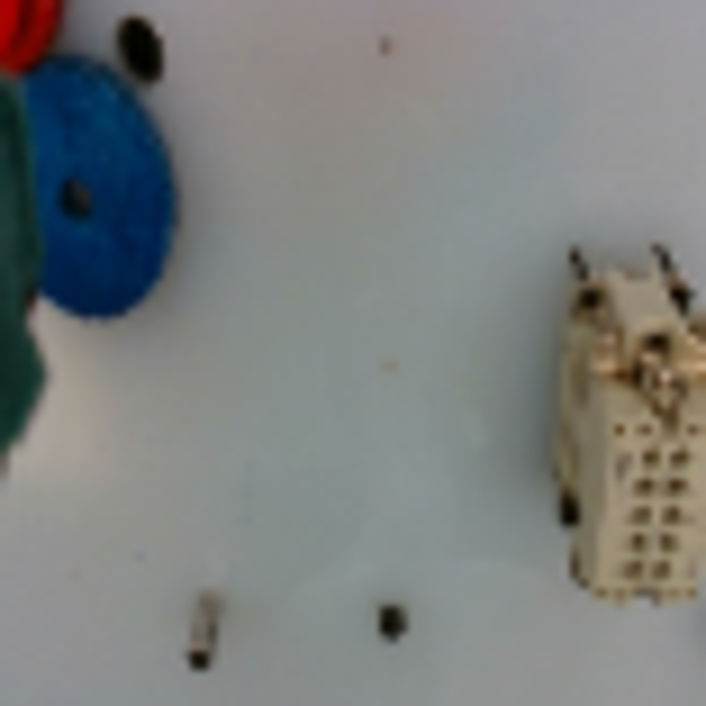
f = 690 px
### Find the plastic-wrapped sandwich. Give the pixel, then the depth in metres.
Plastic-wrapped sandwich not visible.

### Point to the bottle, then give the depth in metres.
Not in view.

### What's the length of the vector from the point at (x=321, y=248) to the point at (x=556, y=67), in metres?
0.116

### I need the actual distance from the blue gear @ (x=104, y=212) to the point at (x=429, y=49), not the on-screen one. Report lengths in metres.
0.147

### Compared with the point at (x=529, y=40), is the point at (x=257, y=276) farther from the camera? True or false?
True.

